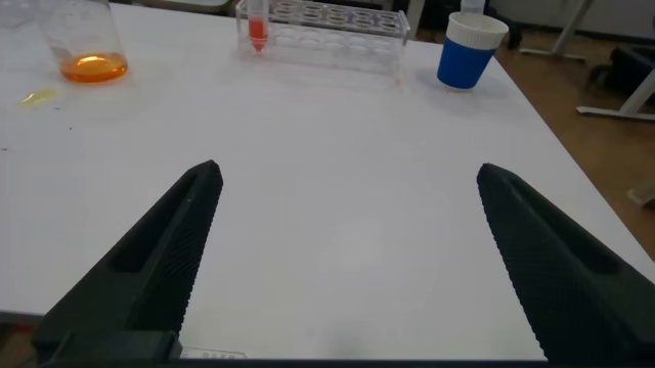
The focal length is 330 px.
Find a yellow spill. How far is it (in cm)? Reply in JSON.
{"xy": [42, 95], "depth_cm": 38.3}
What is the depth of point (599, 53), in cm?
288.8
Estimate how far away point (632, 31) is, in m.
3.22
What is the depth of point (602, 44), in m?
3.09
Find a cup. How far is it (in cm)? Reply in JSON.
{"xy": [476, 32], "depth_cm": 42.1}
